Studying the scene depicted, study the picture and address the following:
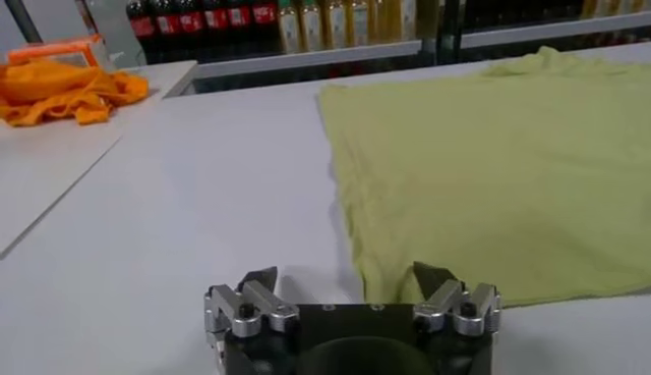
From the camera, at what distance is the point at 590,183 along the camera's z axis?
29.4cm

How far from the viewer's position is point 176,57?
1.02 meters

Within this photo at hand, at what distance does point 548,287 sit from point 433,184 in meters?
0.13

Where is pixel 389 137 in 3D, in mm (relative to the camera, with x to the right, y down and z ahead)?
(75, -66, 399)

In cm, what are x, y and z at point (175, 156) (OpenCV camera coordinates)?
(-18.5, -4.5, 41.2)

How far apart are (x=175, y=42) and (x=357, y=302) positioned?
1.05 m

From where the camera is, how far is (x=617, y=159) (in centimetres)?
32.1

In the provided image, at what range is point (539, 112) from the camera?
1.366 ft

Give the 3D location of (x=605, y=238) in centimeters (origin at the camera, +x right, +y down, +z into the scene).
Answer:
(20.3, 3.3, 24.1)

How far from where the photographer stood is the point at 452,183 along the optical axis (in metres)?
0.31

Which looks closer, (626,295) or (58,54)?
(626,295)

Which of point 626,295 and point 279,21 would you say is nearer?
point 626,295

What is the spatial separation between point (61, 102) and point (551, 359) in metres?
0.71

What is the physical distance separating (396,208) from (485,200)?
0.08 meters

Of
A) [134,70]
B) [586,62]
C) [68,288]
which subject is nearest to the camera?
[68,288]

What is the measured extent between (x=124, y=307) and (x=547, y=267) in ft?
0.96

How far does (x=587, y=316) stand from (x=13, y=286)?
40.2 cm

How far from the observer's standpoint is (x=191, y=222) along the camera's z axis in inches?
11.97

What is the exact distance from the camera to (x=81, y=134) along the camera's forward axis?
49.7cm

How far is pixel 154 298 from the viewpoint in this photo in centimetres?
23.8

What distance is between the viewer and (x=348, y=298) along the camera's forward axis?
0.737 feet

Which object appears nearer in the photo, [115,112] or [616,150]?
[616,150]

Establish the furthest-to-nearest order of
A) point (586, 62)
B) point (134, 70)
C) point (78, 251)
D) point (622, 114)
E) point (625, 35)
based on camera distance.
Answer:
1. point (625, 35)
2. point (134, 70)
3. point (586, 62)
4. point (622, 114)
5. point (78, 251)
